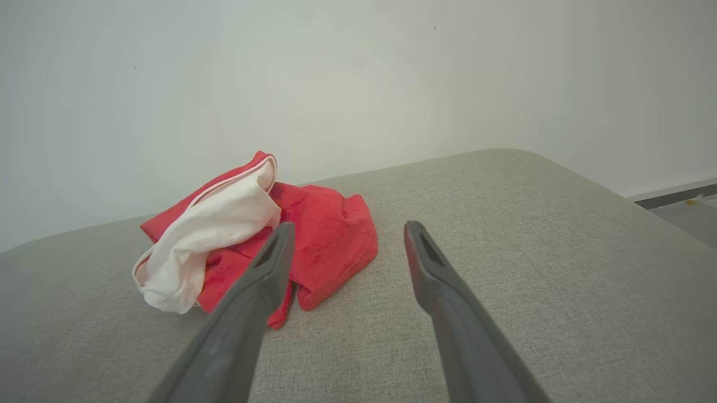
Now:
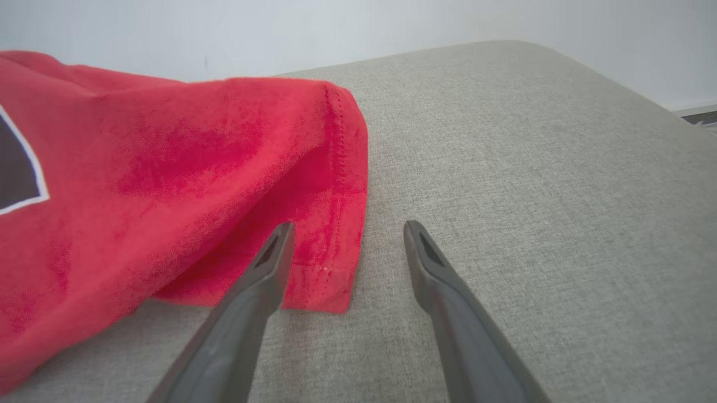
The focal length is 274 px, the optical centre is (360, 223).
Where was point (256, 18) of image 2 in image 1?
[313, 138]
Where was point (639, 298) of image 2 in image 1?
[583, 322]
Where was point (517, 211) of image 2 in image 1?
[504, 272]
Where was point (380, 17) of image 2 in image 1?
[403, 134]
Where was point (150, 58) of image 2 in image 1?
[233, 165]
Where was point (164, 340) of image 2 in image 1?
[289, 350]
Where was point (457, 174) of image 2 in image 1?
[465, 249]
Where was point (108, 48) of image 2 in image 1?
[204, 158]
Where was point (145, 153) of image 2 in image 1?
hidden
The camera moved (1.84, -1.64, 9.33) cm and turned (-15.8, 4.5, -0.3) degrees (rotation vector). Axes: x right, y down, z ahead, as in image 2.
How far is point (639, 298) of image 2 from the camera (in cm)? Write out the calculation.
Match in image 1: (583, 322)
Lens distortion: too large to triangulate
Depth by eye: about 10.9 cm
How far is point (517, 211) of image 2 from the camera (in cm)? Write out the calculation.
Match in image 1: (504, 272)
Lens distortion: small
With the camera's turn undone = (504, 272) rotated by (15.8, -4.5, 0.3) degrees = (476, 196)
Disparity in x = 476 - 517 = -41 px
Pixels from centre = 476 - 360 = 116 px
Depth = (focal length * move right - pixels from centre * move ahead) / disparity = (274 * 1.84 - 116 * 9.33) / (-41) = (504.16 - 1082.28) / (-41) = -578.12 / (-41) = 14.1 cm
